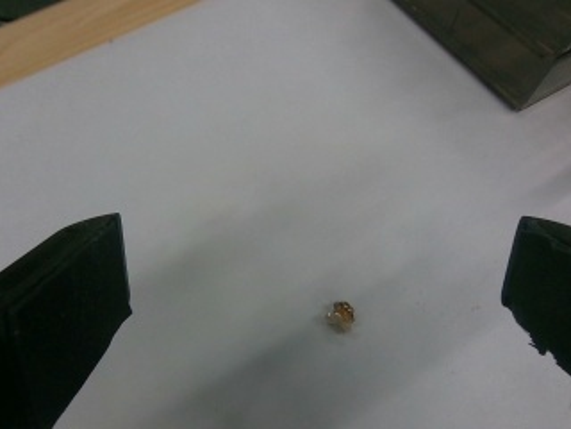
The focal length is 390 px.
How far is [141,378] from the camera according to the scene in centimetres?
16.8

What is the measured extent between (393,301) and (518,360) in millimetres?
55

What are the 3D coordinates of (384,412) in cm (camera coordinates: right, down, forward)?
(4.0, 8.0, 15.8)

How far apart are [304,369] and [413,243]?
0.256ft

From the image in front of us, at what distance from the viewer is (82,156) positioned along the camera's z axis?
22.3 cm

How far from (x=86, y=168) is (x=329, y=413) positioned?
0.181m

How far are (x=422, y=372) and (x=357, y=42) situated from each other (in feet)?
0.647

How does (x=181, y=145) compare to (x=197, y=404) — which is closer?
(x=197, y=404)

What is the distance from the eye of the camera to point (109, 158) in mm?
221

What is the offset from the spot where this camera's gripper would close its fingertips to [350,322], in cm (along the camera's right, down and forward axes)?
(2.1, 4.0, 5.7)

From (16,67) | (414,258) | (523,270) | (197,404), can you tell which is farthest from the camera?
(16,67)

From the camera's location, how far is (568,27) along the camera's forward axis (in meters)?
0.172

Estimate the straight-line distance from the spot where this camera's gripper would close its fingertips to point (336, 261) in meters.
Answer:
0.076

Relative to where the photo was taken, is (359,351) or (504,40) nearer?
(359,351)

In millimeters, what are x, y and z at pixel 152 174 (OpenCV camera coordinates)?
(-74, -22, 214)

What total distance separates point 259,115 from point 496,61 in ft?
0.439

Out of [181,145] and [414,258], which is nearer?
[414,258]

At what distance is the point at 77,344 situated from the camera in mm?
70

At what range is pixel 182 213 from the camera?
203mm

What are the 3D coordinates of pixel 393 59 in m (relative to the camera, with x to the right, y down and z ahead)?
(0.067, -0.096, 0.241)

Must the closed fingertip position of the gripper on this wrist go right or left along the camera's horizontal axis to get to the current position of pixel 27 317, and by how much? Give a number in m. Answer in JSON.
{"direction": "left", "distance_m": 0.047}

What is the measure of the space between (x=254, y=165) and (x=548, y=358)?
6.39 inches

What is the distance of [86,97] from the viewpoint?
0.242m

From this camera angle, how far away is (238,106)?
232mm

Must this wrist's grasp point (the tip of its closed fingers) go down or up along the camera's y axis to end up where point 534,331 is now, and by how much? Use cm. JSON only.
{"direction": "down", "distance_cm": 1.7}

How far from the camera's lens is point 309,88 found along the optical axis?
0.771ft

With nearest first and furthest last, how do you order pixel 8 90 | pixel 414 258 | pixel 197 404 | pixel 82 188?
pixel 197 404
pixel 414 258
pixel 82 188
pixel 8 90
